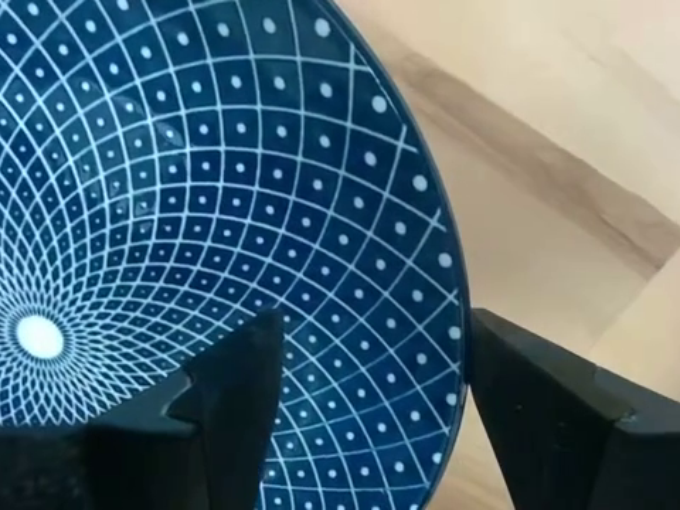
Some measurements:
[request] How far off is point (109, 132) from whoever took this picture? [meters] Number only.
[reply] 0.111
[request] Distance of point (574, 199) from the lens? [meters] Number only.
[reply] 0.111
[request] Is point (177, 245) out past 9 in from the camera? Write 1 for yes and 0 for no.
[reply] 0
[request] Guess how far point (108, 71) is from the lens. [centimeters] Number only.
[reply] 10.6
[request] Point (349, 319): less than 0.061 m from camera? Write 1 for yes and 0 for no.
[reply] 0
